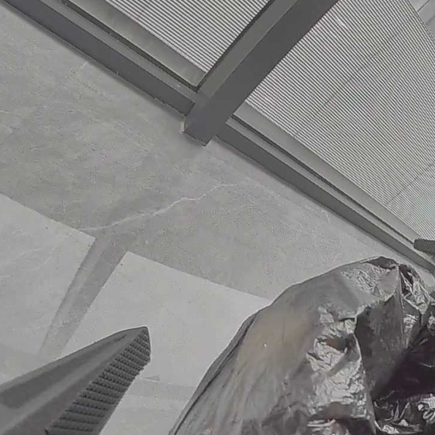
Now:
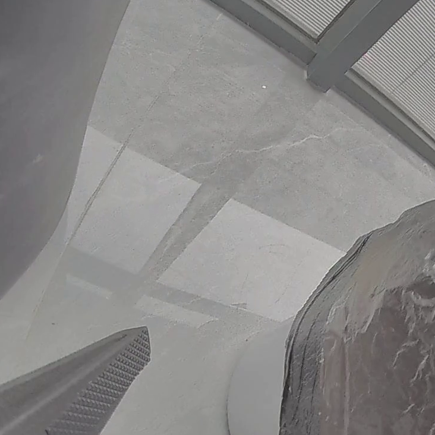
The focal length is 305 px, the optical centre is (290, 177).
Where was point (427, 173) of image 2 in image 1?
[326, 218]
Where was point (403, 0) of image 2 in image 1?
[283, 41]
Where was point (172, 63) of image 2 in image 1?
[13, 124]
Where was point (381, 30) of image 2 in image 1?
[261, 74]
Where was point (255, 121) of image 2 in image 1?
[111, 188]
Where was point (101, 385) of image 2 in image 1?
on the gripper
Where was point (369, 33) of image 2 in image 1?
[248, 78]
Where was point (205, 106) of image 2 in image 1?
[47, 174]
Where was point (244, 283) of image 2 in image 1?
hidden
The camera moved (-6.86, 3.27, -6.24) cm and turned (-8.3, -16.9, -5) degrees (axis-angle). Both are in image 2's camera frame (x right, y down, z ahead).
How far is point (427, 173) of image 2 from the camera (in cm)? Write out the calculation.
Match in image 1: (326, 218)
Lens distortion: too large to triangulate
Depth by eye: about 95.9 cm
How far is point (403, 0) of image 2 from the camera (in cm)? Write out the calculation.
Match in image 1: (283, 41)
Lens distortion: too large to triangulate
Depth by eye: about 61.3 cm
